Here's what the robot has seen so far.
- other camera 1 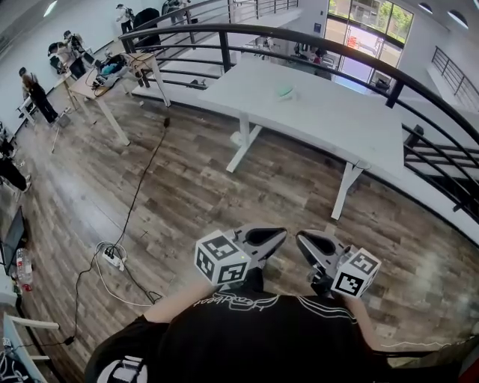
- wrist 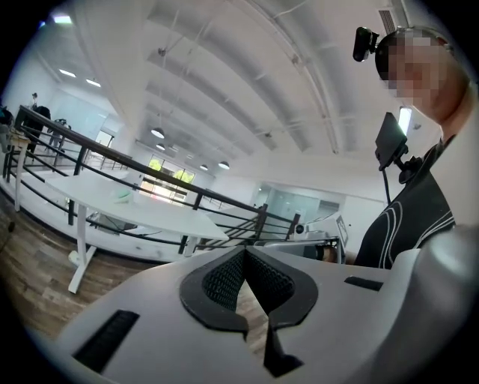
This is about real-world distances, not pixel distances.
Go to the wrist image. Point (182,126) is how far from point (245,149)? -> 3.45 m
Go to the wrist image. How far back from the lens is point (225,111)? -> 3.52 m
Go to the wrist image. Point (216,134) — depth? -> 5.08 m
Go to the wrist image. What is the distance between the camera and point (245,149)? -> 5.74 m
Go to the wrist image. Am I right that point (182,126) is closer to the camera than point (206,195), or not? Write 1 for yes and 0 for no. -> 0
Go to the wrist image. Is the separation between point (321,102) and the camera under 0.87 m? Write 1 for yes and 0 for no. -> 0
